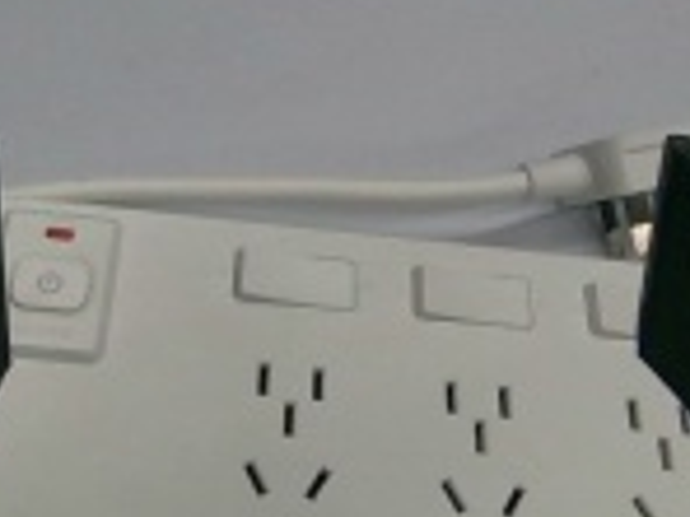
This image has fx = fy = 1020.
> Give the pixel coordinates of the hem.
I don't see any hem in this image.
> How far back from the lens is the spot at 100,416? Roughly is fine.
Approx. 9 inches.
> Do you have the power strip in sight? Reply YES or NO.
YES.
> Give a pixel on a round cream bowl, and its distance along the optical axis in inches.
The camera can't see the round cream bowl from here.
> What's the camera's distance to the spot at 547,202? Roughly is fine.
Approx. 12 inches.
